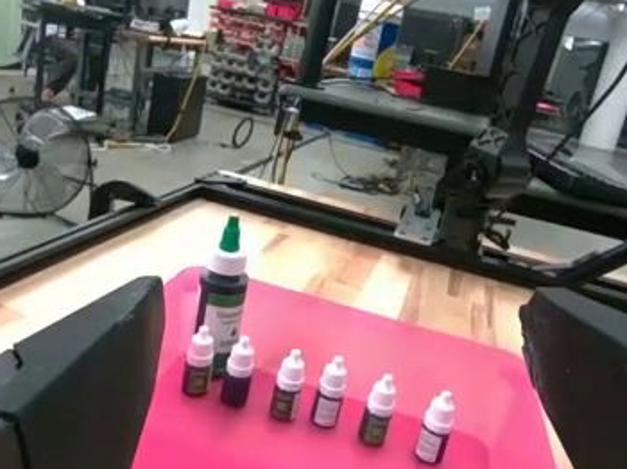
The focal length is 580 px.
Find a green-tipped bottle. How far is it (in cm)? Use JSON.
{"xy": [223, 278], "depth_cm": 42.1}
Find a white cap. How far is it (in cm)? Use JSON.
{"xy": [289, 378], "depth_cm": 41.5}
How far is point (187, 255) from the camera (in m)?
0.702
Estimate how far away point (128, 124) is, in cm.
403.2
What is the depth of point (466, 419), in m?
0.438
